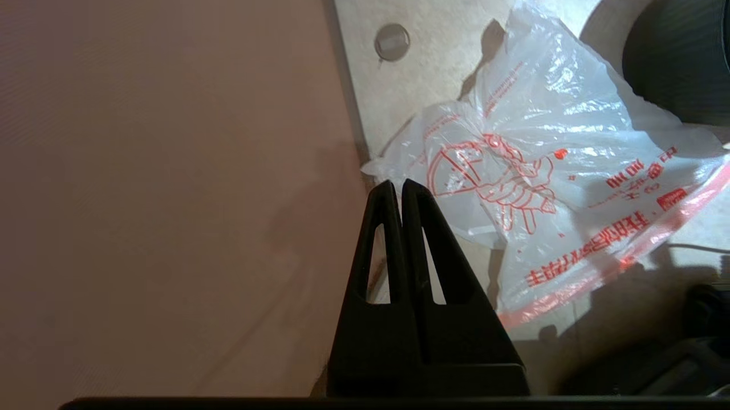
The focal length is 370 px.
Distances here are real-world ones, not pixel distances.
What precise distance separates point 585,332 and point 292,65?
25.35 inches

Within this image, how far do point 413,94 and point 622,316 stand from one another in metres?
0.516

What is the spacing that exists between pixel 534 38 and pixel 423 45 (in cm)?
19.8

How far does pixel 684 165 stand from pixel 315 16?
0.543 meters

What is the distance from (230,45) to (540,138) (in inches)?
15.46

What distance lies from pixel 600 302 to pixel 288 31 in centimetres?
64.3

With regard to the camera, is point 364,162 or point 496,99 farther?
point 364,162

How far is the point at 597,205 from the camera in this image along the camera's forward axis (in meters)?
0.553

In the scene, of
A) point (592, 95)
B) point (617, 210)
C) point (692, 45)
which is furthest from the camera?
point (617, 210)

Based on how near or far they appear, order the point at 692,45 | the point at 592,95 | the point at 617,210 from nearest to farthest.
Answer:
the point at 692,45
the point at 592,95
the point at 617,210

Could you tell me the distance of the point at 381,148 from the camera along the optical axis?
2.113 feet

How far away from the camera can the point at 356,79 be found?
63.3cm

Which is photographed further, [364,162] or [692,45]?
[364,162]

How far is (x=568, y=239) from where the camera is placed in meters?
0.582

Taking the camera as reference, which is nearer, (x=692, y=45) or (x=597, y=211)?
(x=692, y=45)

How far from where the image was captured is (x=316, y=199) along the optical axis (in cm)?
42.1

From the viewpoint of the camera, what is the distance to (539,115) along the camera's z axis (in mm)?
481

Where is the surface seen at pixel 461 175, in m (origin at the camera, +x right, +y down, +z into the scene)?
(0.139, -0.050, 0.531)

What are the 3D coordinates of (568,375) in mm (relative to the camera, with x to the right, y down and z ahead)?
(373, 300, 669)

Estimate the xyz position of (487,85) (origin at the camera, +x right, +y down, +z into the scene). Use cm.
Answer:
(16.4, -16.3, 48.7)

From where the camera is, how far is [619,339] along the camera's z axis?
0.634 meters

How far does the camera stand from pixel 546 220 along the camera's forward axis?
0.572 metres

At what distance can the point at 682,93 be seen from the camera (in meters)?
0.422
